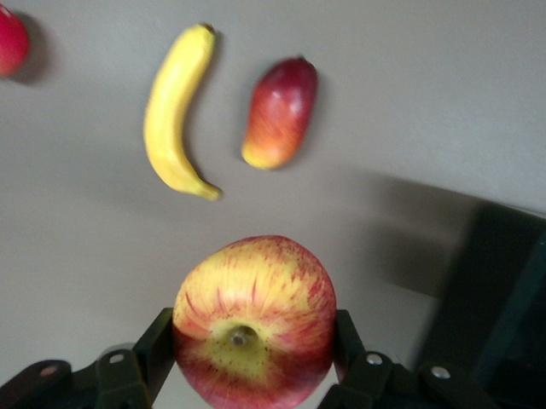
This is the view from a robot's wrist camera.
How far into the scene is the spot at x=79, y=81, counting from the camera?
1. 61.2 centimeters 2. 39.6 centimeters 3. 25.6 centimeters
2. 39.6 centimeters
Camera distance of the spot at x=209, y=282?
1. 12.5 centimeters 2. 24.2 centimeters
1. 12.5 centimeters
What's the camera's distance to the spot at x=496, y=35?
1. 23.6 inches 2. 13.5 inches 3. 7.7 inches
2. 13.5 inches
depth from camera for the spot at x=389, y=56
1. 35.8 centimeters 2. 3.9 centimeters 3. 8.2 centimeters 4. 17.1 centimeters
1. 35.8 centimeters
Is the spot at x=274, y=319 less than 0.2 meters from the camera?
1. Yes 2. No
1. Yes
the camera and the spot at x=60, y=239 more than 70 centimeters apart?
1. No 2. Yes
1. No
